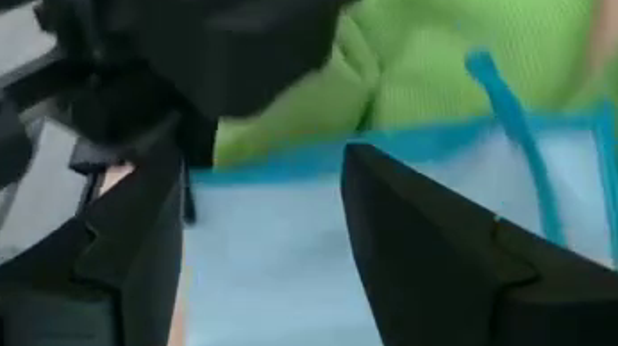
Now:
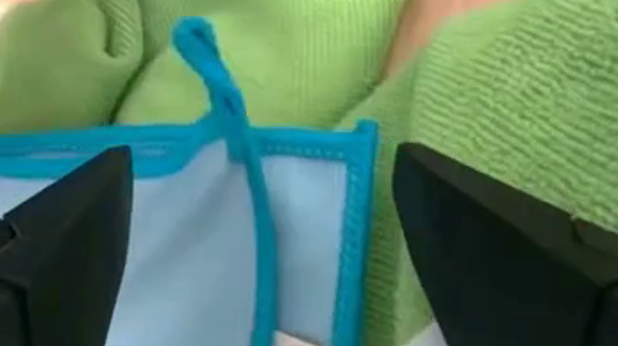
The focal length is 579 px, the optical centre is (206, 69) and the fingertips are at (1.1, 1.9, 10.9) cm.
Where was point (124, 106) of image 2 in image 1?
[374, 111]
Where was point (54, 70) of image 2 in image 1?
[322, 94]
